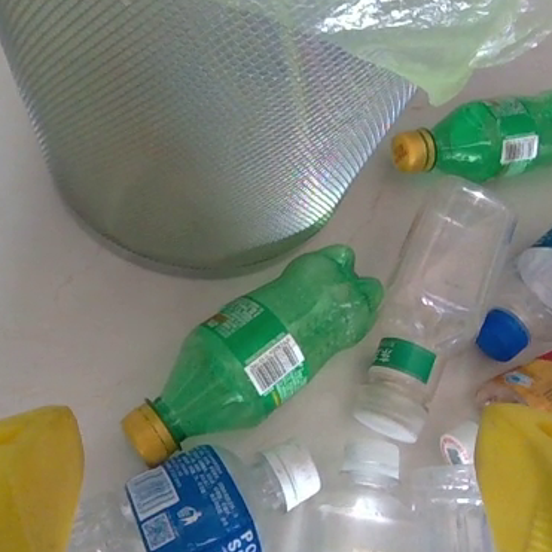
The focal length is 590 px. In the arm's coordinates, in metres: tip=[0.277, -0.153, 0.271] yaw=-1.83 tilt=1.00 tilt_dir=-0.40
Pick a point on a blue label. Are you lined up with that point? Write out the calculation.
Blue label: at (189, 509)
Spot straight below the gripper: (187, 517)
Offset right in the image ≈ 0.000 m
Offset up in the image ≈ 0.002 m
Image right, in the arm's axes = (cos(yaw), sin(yaw)) = (cos(-1.83), sin(-1.83)) = (-0.256, -0.967)
Image up, in the arm's axes = (-sin(yaw), cos(yaw)) = (0.967, -0.256)
Move = offset right × image right + offset up × image up = 0.000 × (-0.256, -0.967) + 0.002 × (0.967, -0.256) = (0.002, -0.001) m
New position = tip + move = (0.277, -0.153) + (0.002, -0.001) = (0.279, -0.154) m
Distance to move = √(0.002² + (-0.001)²) = 0.002 m
Lined up (within 0.02 m)? 0.002 < 0.02, so yes
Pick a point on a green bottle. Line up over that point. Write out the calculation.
Green bottle: at (243, 363)
Spot straight below the gripper: (187, 517)
Offset right in the image ≈ 0.023 m
Offset up in the image ≈ 0.070 m
Image right, in the arm's axes = (cos(yaw), sin(yaw)) = (cos(-1.83), sin(-1.83)) = (-0.256, -0.967)
Image up, in the arm's axes = (-sin(yaw), cos(yaw)) = (0.967, -0.256)
Move = offset right × image right + offset up × image up = 0.023 × (-0.256, -0.967) + 0.070 × (0.967, -0.256) = (0.062, -0.040) m
New position = tip + move = (0.277, -0.153) + (0.062, -0.040) = (0.339, -0.193) m
Distance to move = √(0.062² + (-0.040)²) = 0.074 m
Lined up already (within 0.02 m)? 0.074 ≥ 0.02, so no
